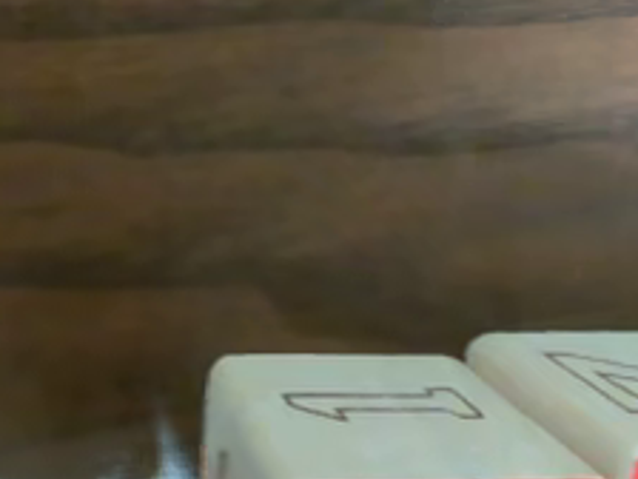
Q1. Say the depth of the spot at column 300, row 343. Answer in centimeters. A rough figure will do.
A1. About 11 centimeters

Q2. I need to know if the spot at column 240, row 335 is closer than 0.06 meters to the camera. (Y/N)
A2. N

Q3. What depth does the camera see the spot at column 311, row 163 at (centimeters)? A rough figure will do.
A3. About 10 centimeters

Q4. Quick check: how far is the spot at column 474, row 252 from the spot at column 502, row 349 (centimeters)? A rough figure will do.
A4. About 1 centimeter

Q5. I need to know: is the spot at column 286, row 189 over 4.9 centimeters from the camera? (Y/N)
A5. Y

